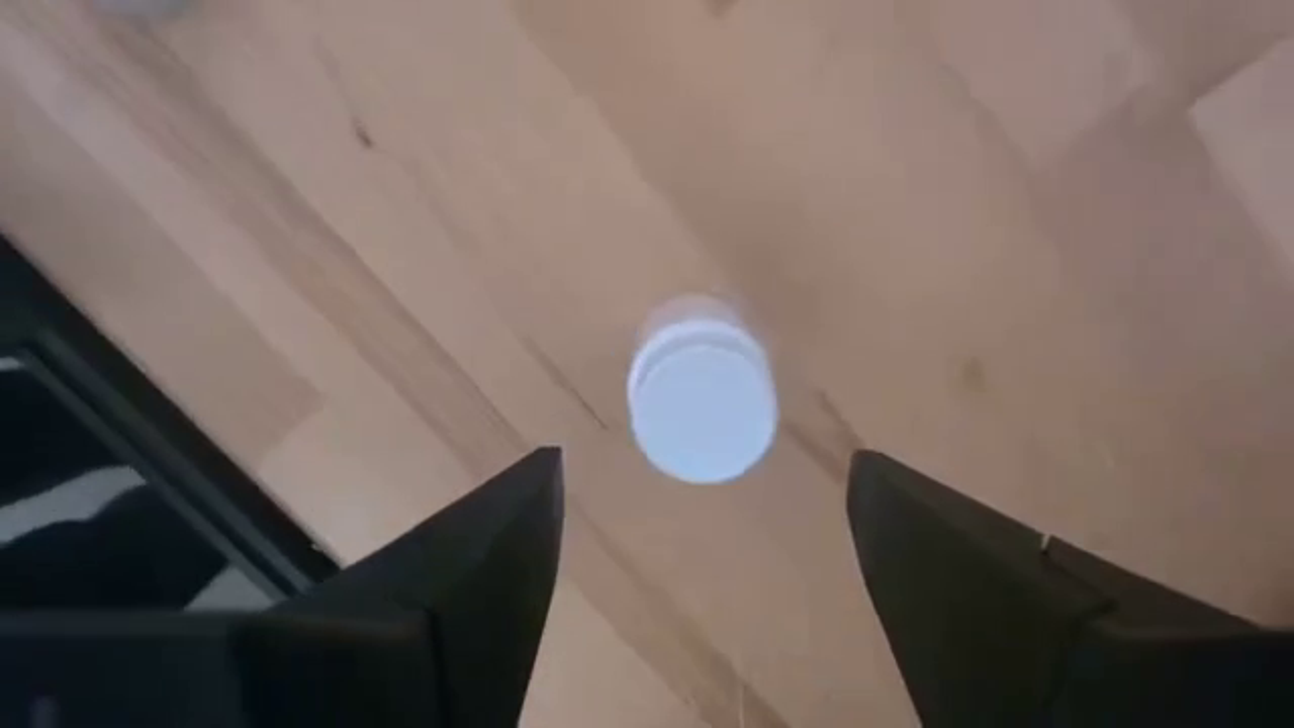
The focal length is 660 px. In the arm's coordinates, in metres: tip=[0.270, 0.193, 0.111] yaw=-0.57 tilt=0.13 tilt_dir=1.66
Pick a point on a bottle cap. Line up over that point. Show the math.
Bottle cap: pixel (702, 405)
Where the gripper would land: (705, 387)
Offset right in the picture ≈ -0.001 m
Offset up in the picture ≈ -0.004 m
Picture right, in the arm's axes = (cos(yaw), sin(yaw)) = (cos(-0.57), sin(-0.57)) = (0.842, -0.540)
Picture up, in the arm's axes = (-sin(yaw), cos(yaw)) = (0.540, 0.842)
Move = offset right × picture right + offset up × picture up = -0.001 × (0.842, -0.540) + (-0.004) × (0.540, 0.842) = (-0.003, -0.003) m
New position = tip + move = (0.270, 0.193) + (-0.003, -0.003) = (0.267, 0.190) m
Length of the move = √((-0.003)² + (-0.003)²) = 0.004 m
Lined up to begin with (within 0.02 m)? 0.004 < 0.02, so yes
